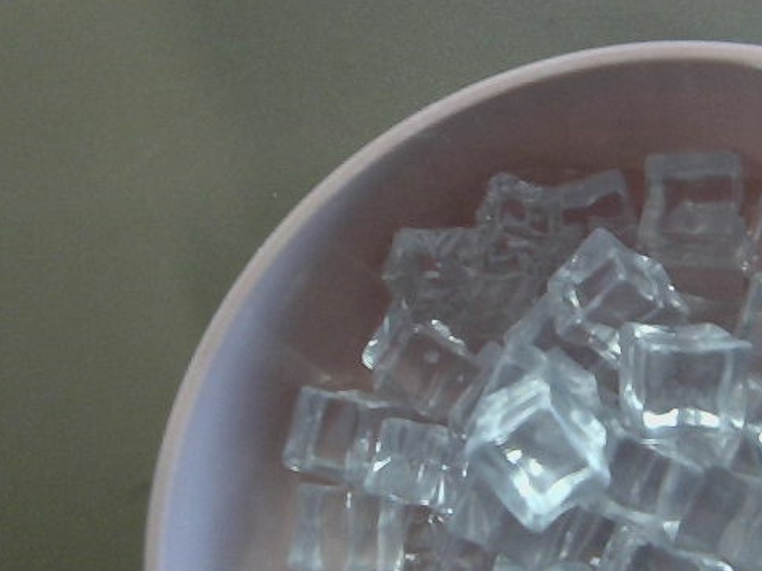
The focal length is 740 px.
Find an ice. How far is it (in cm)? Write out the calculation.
Pixel: (348, 536)
Endpoints: (295, 527), (402, 543)
Span in the image = √((402 - 295)² + (543 - 527)²) = 108 px
Actual span ≈ 2.7 cm
Depth = focal length · actual span / span in the image = 740 · 2.7 / 108 = 18.5 cm
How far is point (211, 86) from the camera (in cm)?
24.0
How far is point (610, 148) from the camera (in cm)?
17.9
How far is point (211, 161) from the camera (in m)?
0.240
